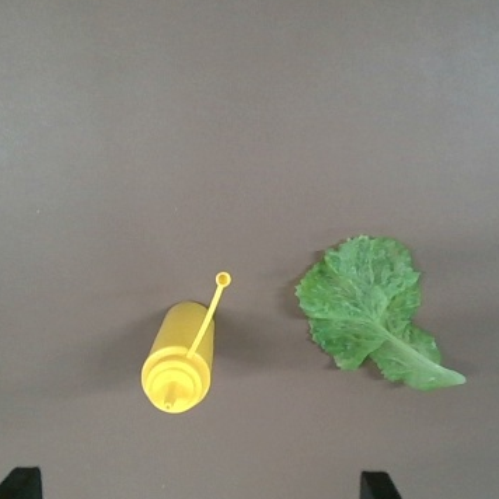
Would shoving the green lettuce leaf leftward bring it closer to the middle of the picture? Return JSON.
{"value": "yes"}
Counting pixel columns from the left edge, does the green lettuce leaf come after the middle column? Return JSON.
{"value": "yes"}
